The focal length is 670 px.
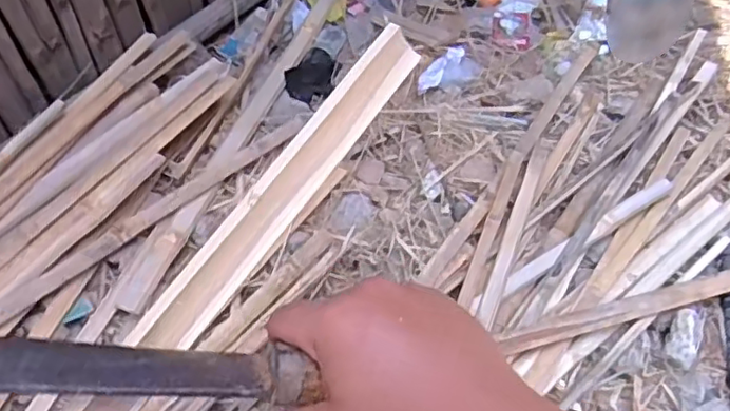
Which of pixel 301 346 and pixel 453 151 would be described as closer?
pixel 301 346

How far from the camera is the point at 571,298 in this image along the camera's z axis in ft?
2.845

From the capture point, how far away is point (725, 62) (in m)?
1.209

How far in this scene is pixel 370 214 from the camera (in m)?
0.969

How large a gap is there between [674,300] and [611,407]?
0.158 m

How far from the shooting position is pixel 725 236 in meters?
0.924

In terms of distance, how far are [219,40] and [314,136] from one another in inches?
35.81

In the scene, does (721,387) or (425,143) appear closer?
(721,387)

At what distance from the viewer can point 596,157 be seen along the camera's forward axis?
3.346ft

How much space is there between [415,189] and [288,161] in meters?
0.633

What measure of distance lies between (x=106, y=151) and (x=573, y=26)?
2.856 ft

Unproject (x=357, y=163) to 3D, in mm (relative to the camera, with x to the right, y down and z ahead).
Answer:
(-12, -64, 1020)

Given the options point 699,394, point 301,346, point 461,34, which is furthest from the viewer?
point 461,34

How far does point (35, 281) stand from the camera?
2.697 ft

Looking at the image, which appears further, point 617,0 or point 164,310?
point 617,0

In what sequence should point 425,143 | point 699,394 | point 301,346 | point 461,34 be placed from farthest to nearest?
point 461,34
point 425,143
point 699,394
point 301,346

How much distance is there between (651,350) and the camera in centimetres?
83.7

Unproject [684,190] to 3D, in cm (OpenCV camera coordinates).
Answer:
(46.9, -2.2, 98.2)

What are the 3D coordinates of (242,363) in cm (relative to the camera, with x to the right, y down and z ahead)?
(-6.1, 7.9, 33.3)

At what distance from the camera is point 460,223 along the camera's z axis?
93.4 cm

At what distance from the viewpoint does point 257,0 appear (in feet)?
4.193

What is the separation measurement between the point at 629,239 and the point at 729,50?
0.545m

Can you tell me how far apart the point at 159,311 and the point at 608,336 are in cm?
66.1
